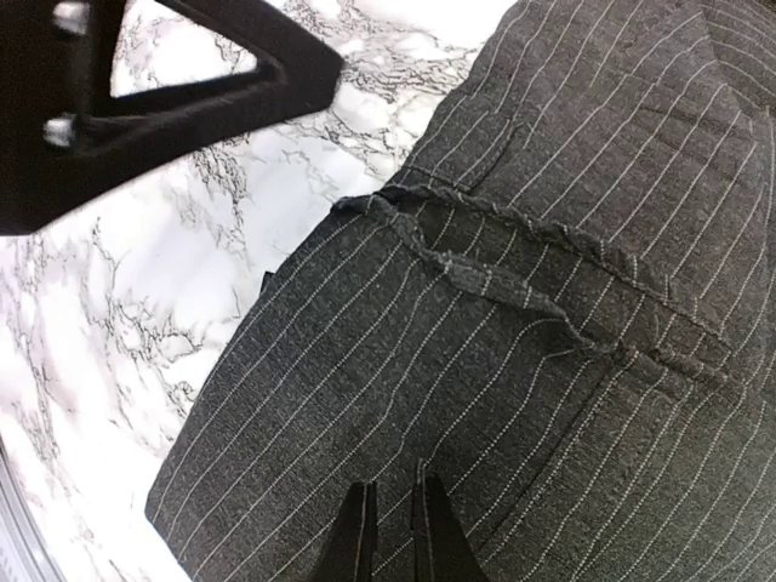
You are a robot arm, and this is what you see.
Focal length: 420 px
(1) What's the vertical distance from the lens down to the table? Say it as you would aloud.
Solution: sixteen centimetres
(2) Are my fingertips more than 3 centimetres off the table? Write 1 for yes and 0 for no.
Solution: 1
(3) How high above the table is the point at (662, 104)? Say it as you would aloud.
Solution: three centimetres
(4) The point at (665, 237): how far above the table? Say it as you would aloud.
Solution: three centimetres
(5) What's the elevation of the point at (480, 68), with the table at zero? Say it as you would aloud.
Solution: two centimetres
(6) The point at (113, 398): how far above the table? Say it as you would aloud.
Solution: zero centimetres
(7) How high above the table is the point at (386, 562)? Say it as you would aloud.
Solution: three centimetres
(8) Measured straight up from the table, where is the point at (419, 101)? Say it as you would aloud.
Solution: zero centimetres
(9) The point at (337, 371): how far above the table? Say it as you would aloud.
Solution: three centimetres
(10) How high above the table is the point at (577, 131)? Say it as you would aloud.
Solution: two centimetres
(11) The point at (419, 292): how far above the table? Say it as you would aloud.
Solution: three centimetres
